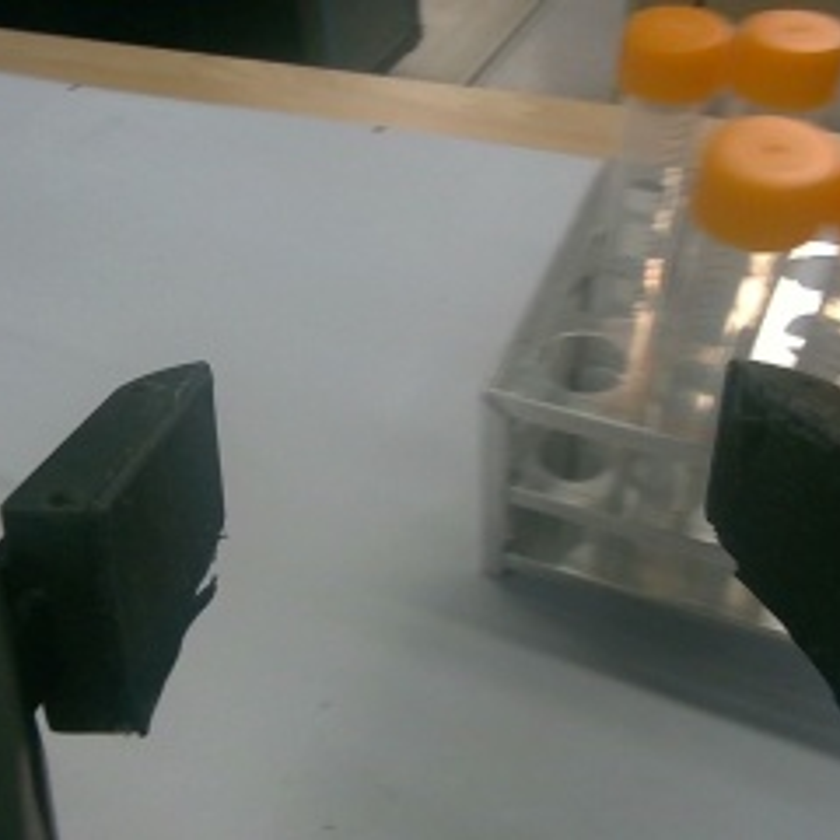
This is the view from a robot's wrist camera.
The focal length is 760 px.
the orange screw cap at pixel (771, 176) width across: 0.8 in
